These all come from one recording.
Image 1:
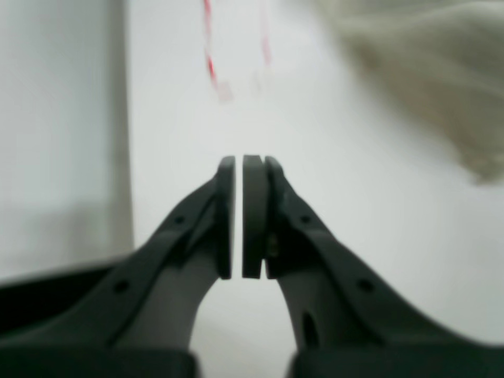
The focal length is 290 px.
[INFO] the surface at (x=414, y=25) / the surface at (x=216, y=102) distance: 8.2 inches.
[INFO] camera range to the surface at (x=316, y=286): 2.9 inches.
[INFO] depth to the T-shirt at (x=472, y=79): 8.9 inches.
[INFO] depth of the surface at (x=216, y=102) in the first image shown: 13.4 inches.
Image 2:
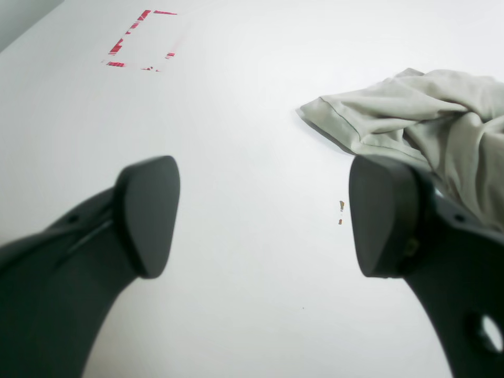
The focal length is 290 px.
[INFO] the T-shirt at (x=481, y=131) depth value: 8.2 inches.
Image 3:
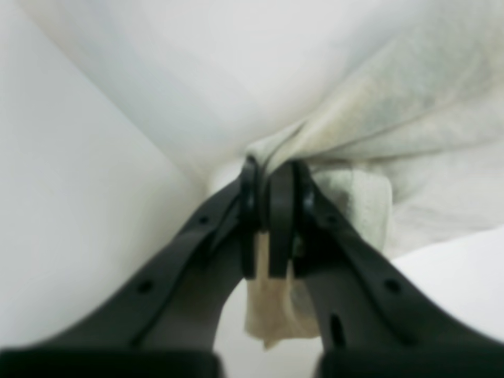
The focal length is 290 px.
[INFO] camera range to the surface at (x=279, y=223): 3.7 inches.
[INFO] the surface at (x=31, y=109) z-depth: 18.5 inches.
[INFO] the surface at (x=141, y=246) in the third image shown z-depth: 22.2 inches.
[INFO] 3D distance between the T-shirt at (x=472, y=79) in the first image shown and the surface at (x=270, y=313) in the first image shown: 10.8 inches.
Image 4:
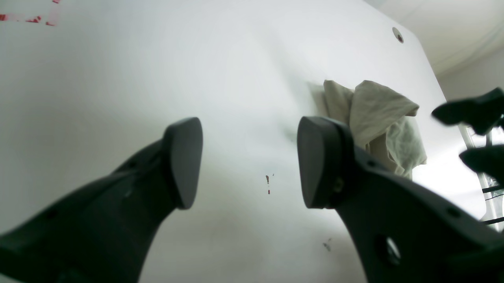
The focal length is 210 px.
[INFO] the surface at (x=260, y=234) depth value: 9.5 inches.
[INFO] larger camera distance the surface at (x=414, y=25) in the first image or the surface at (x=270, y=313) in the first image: The surface at (x=270, y=313) in the first image.
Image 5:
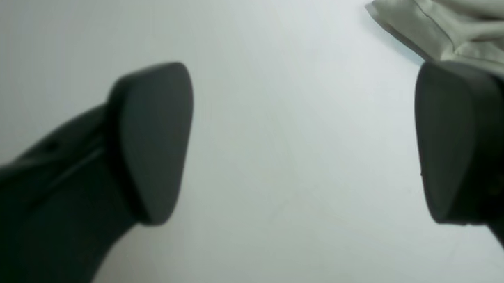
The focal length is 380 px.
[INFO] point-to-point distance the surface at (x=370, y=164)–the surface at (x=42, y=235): 6.8 inches.
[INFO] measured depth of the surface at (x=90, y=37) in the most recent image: 12.1 inches.
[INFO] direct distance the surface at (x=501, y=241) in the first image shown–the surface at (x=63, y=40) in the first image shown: 22.4 inches.
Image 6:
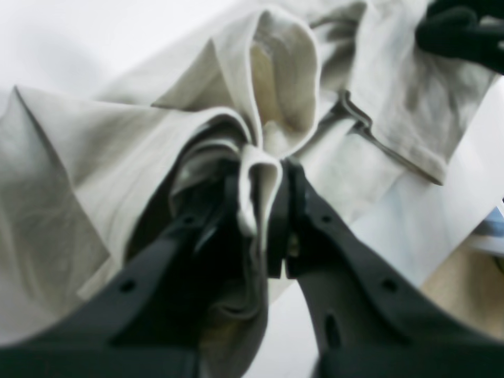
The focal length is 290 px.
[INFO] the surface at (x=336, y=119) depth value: 8.6 inches.
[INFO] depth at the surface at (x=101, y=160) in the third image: 21.3 inches.
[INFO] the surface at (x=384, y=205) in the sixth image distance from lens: 9.4 inches.
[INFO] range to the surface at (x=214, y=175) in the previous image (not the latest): 9.0 inches.
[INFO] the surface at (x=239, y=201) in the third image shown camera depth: 3.8 inches.
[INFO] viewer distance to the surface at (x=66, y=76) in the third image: 20.6 inches.
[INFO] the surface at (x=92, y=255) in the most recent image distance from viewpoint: 6.3 inches.
